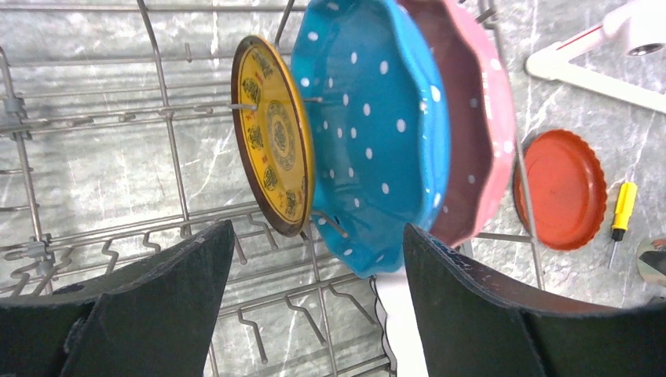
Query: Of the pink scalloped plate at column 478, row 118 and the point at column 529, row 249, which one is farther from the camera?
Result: the point at column 529, row 249
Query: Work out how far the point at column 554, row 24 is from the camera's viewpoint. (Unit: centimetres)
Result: approximately 52.3 cm
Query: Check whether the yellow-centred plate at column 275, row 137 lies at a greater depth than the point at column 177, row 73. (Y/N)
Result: N
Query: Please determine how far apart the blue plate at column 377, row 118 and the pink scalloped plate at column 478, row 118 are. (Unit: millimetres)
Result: approximately 61 mm
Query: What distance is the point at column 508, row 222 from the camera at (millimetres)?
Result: approximately 465 mm
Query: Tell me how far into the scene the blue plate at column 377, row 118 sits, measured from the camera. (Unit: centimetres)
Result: approximately 21.4 cm
